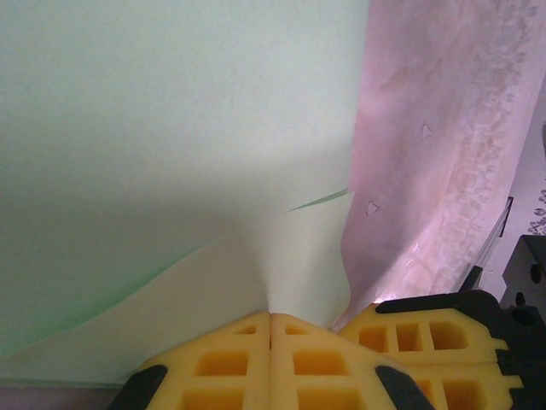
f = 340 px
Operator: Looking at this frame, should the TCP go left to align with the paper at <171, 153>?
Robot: Yes
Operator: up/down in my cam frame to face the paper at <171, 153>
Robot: up
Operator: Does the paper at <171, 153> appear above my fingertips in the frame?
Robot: Yes
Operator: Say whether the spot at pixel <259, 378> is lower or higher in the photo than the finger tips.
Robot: Lower
